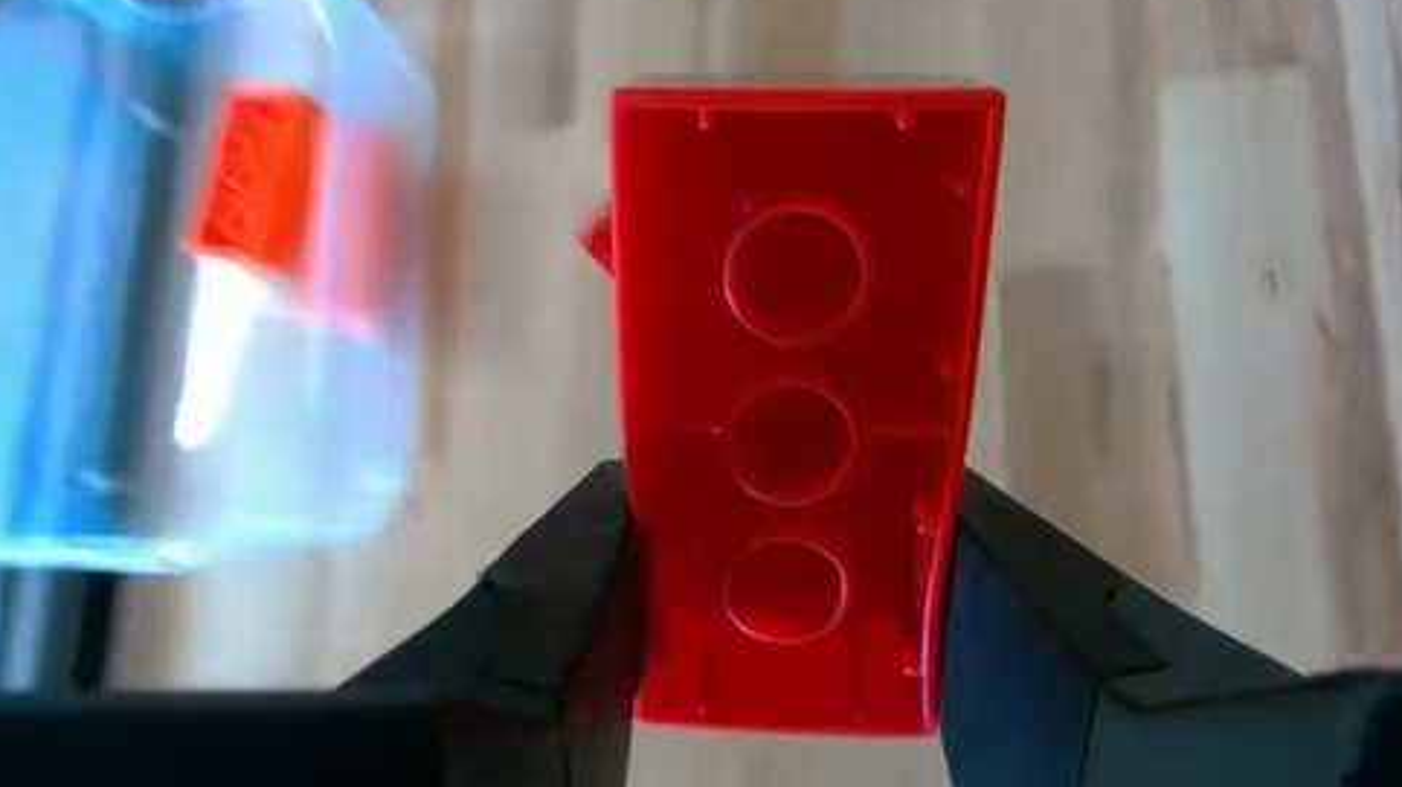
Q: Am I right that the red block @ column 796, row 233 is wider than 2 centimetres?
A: Yes
